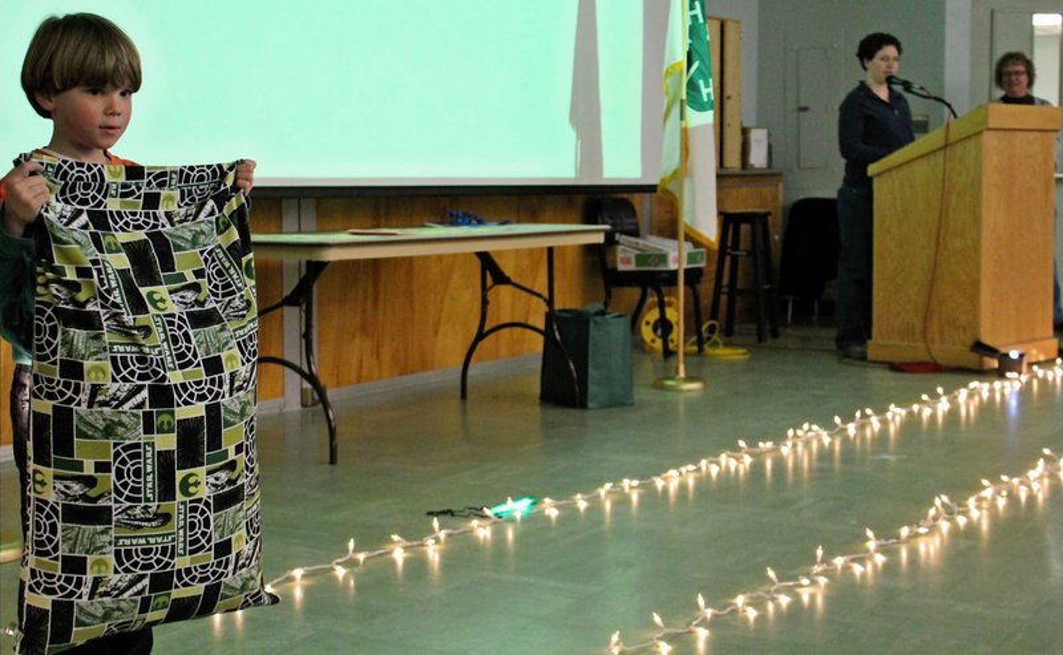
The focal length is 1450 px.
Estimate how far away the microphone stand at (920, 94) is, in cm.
660.0
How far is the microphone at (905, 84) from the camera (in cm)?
662.1
